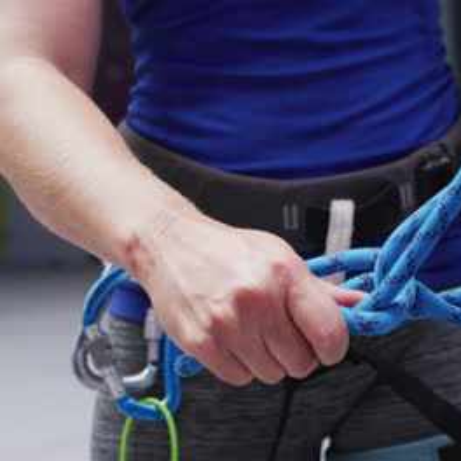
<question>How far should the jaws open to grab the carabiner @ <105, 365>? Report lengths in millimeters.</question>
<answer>72 mm.</answer>
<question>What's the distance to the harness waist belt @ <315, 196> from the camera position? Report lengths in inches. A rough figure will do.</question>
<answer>43 in.</answer>
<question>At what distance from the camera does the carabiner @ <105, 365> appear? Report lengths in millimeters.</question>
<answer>1079 mm.</answer>
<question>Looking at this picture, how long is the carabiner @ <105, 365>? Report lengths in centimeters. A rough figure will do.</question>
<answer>11 cm.</answer>
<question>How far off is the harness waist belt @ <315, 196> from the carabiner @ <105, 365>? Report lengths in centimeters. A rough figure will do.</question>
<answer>20 cm.</answer>
